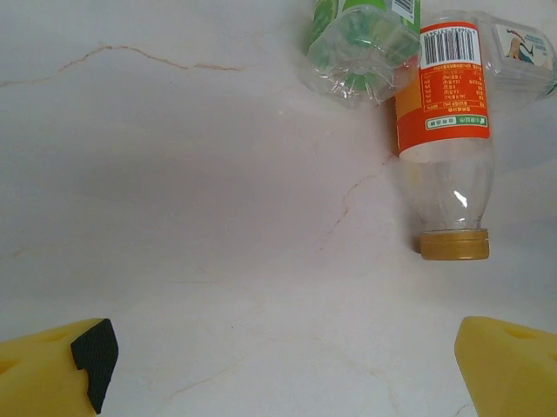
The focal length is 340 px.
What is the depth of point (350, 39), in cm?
18.7
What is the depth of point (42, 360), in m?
0.068
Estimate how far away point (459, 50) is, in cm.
20.6
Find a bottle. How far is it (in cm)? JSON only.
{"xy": [446, 147], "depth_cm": 20.1}
